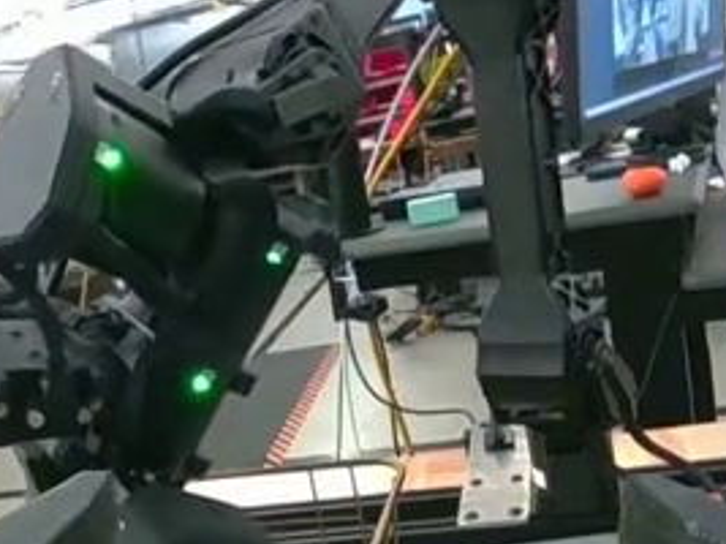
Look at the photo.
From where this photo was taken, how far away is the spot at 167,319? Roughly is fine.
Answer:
That's 33 centimetres.
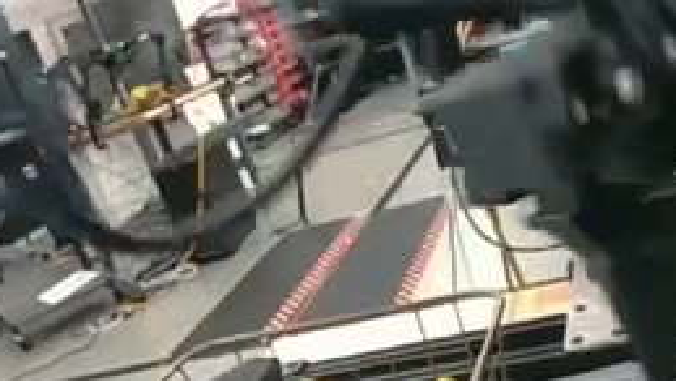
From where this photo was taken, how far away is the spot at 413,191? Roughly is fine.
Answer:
That's 421 centimetres.
